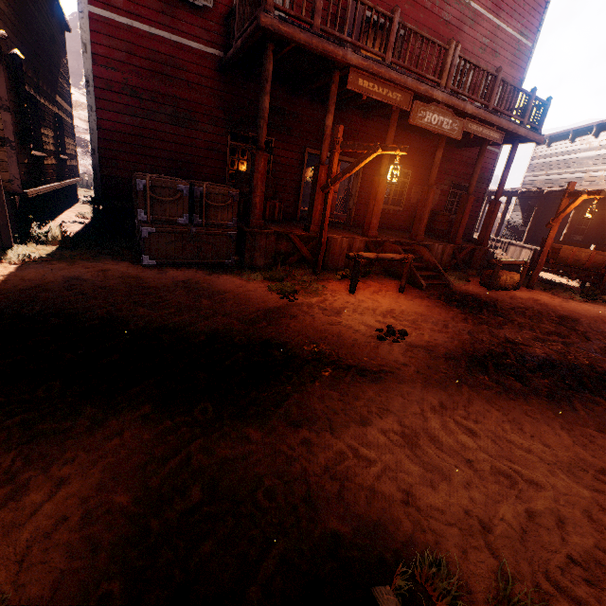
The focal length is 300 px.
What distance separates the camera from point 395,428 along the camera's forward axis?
2834 millimetres

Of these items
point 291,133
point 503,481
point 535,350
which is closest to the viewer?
point 503,481

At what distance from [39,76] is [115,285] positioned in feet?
28.9

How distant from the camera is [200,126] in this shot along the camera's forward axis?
834cm

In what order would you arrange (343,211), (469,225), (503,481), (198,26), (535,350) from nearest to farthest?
1. (503,481)
2. (535,350)
3. (198,26)
4. (469,225)
5. (343,211)

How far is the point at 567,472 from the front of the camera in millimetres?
2676

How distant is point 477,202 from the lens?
14.8 m

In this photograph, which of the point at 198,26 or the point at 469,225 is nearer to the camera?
the point at 198,26

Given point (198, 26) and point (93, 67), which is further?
point (198, 26)

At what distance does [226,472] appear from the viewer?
2.20 meters

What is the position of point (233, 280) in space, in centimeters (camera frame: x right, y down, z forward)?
(-148, -47, 644)

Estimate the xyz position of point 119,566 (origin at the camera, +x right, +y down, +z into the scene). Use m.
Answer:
(-0.96, 1.39, 1.59)

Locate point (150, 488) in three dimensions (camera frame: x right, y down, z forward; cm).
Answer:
(-101, 122, 200)

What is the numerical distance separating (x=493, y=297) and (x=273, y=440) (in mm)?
8103

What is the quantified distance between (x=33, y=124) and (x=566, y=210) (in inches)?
605

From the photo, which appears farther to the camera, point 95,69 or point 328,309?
point 95,69

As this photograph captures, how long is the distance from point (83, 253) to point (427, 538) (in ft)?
25.2

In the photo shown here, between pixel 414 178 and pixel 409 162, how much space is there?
28.0 inches

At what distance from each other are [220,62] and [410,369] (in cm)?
886

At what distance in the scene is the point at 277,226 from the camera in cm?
807

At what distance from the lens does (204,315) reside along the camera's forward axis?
4.60m

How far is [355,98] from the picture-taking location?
8969 mm

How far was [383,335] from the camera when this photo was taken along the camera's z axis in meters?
4.83
